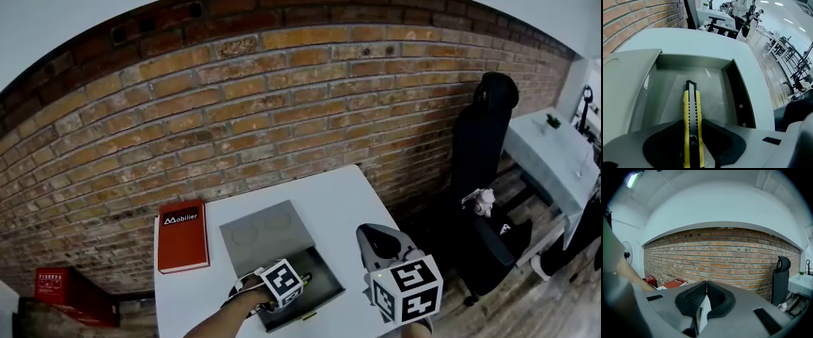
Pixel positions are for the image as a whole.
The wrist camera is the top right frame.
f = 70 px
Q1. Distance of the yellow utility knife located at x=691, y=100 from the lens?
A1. roughly 0.11 metres

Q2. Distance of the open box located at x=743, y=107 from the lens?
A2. roughly 0.12 metres

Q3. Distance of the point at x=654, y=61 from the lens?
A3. roughly 0.10 metres

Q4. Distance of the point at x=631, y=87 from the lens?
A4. roughly 0.06 metres

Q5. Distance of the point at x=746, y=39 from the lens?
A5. roughly 2.70 metres

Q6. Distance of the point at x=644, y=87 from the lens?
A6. roughly 0.08 metres

